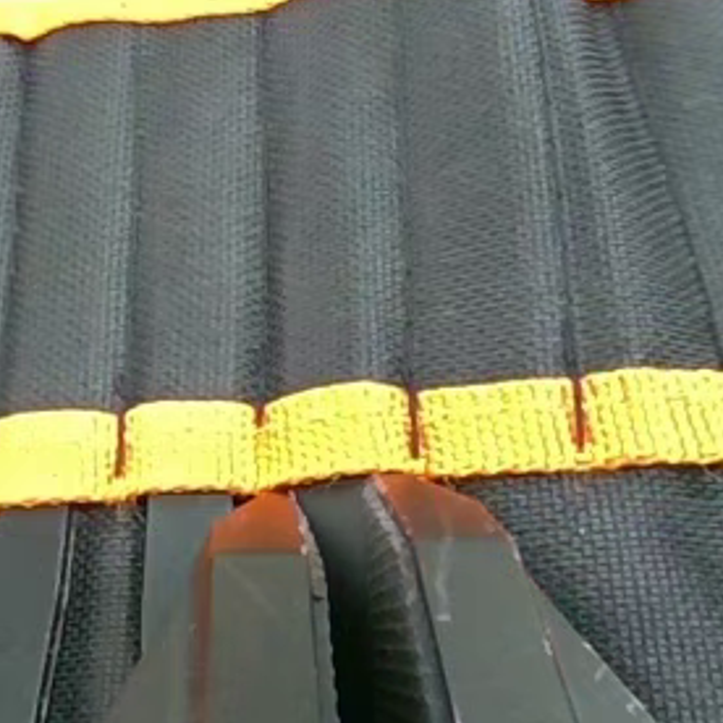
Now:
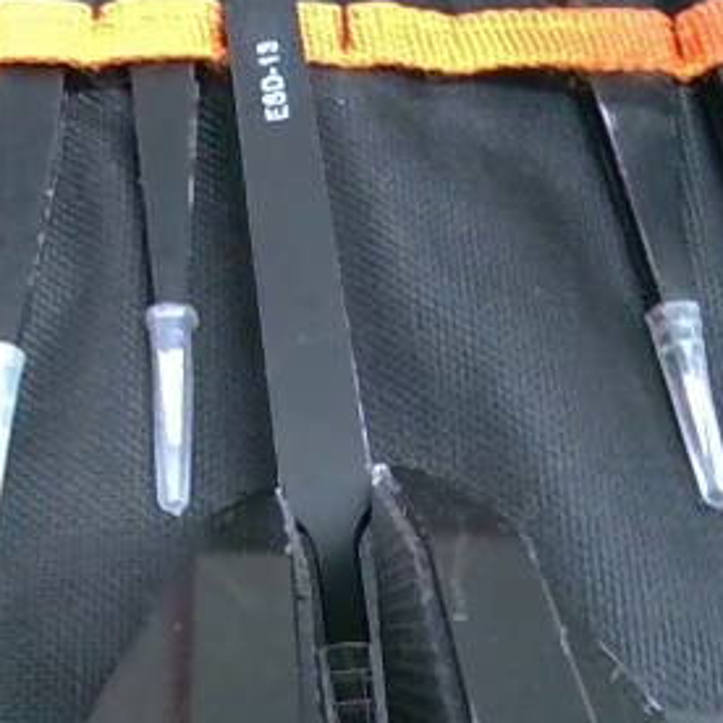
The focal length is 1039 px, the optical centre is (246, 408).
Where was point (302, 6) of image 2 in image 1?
[517, 385]
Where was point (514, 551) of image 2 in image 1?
on the gripper
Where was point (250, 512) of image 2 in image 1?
on the gripper
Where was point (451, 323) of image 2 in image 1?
out of view
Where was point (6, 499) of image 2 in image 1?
out of view
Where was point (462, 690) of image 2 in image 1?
on the gripper
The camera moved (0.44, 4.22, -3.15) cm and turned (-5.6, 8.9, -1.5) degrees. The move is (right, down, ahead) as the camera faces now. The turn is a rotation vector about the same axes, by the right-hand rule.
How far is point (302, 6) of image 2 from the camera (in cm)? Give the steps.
In image 1: (517, 385)
Lens distortion: small
Corrected for the turn = (517, 385) rotated by (5.6, -8.9, 1.5) degrees = (353, 290)
Shift in y = 290 - 6 = 284 px
Pixels from centre = 290 - 408 = -118 px
Depth = (focal length · move down - pixels from centre · move ahead) / shift = (1039 · 4.22 - (-118) · (-3.15)) / 284 = (4384.58 - 371.7) / 284 = 4012.88 / 284 = 14.1 cm
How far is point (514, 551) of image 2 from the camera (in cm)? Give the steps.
In image 1: it moves with the camera, so can't triangulate
Depth by eye ≈ 7.6 cm
